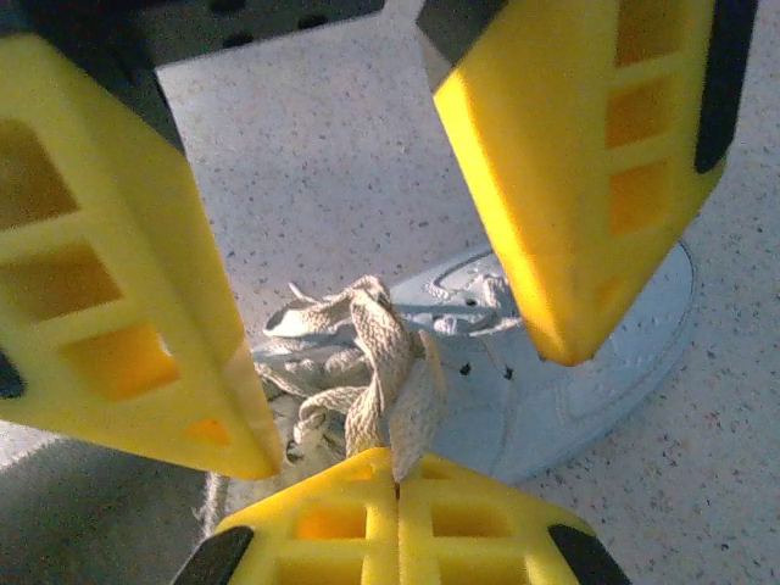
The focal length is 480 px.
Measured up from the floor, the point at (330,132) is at 0 cm.
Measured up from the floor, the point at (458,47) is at 15 cm.
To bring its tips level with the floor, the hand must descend 11 cm.
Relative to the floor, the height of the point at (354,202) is 0 cm.
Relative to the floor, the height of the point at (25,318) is 16 cm.
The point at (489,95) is 15 cm above the floor.
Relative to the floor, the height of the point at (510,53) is 16 cm.
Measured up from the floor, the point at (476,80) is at 15 cm.
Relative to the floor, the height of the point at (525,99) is 16 cm.
